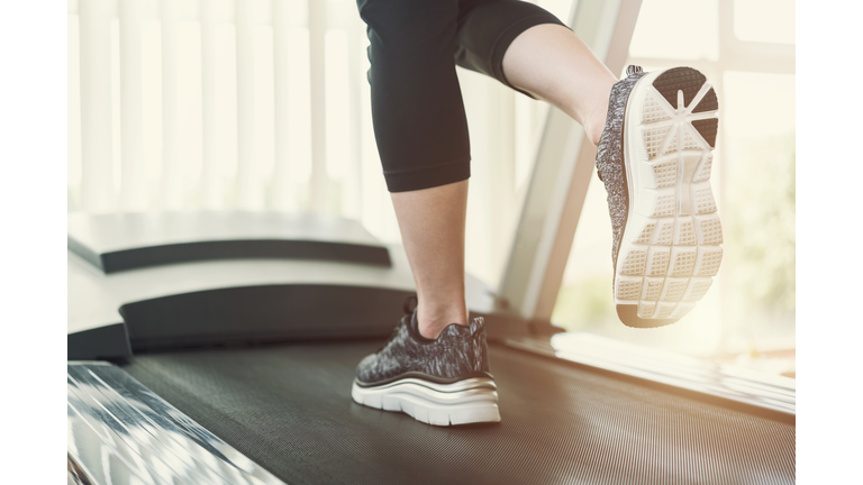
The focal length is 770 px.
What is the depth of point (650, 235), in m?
0.752
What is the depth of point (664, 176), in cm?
75.4
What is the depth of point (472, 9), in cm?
93.1
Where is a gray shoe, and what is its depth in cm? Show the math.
Position in the image: (660, 192)
Edges: (660, 71), (662, 325)
Apparent span = √((662 - 660)² + (325 - 71)²) = 254 px
Physical span ≈ 25.0 cm
Distance from the camera = focal length · physical span / apparent span = 770 · 25.0 / 254 = 75.8 cm
